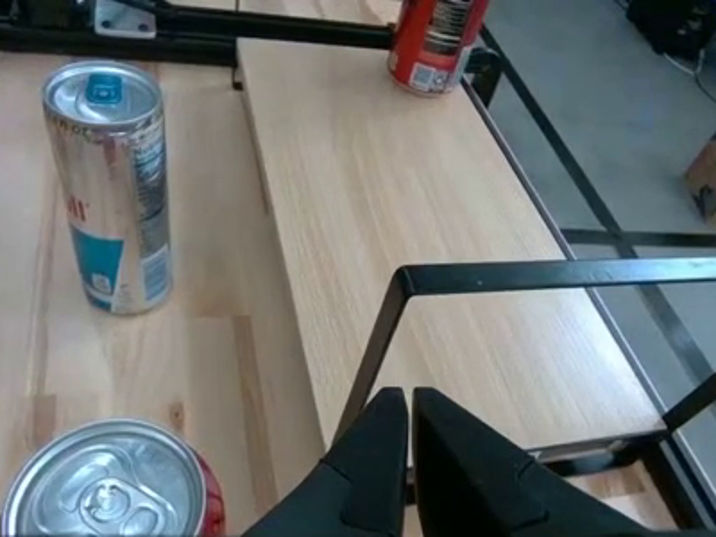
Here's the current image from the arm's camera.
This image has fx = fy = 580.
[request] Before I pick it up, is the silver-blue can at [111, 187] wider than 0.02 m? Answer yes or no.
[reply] Yes.
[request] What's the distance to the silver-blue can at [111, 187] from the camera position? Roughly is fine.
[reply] 0.28 m.
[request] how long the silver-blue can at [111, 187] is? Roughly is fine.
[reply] 0.14 m.
